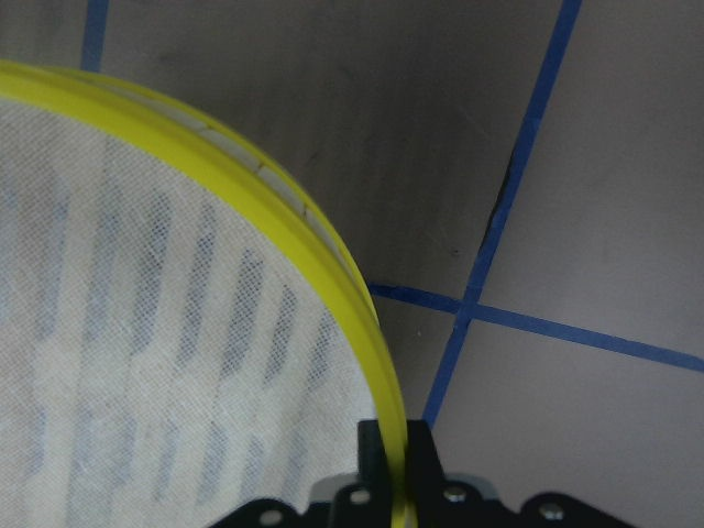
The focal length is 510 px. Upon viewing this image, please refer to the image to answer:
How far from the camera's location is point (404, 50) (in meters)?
0.27

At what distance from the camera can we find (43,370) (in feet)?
0.52

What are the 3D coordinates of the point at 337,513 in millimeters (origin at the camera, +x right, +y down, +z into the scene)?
(-5, 53, 107)

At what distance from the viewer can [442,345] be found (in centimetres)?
32.0

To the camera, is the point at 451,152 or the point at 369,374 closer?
the point at 369,374

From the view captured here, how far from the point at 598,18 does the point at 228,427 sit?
271mm

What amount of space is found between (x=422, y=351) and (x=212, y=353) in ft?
0.61

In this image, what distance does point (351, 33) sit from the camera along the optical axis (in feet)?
0.87

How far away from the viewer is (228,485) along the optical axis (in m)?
0.17

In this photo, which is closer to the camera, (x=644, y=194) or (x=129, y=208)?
(x=129, y=208)

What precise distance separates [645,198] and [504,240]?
0.281ft

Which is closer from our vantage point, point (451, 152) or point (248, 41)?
point (248, 41)

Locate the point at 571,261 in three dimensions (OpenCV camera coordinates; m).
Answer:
(0.129, 0.000, 0.307)

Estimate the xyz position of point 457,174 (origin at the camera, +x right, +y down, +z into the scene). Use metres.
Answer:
(0.056, -0.049, 0.289)

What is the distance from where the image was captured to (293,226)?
12.0cm

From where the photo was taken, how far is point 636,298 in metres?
0.32

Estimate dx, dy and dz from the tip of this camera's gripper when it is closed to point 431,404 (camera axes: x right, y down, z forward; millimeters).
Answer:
(37, 33, 172)

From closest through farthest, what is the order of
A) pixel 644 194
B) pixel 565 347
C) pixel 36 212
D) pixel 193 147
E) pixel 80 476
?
pixel 193 147 → pixel 36 212 → pixel 80 476 → pixel 644 194 → pixel 565 347

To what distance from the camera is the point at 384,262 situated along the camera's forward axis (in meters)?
0.30

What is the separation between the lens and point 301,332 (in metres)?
0.16

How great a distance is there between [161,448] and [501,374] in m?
0.22

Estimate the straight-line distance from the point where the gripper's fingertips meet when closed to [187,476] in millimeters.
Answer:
70

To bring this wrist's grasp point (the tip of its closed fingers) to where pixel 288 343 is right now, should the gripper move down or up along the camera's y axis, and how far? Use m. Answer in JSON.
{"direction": "up", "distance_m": 0.034}

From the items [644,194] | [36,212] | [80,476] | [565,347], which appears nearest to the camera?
[36,212]

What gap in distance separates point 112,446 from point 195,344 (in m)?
0.05

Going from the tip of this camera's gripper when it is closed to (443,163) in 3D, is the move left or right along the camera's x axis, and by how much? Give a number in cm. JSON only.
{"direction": "right", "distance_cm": 3.7}

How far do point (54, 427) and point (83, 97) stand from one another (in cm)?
11.3
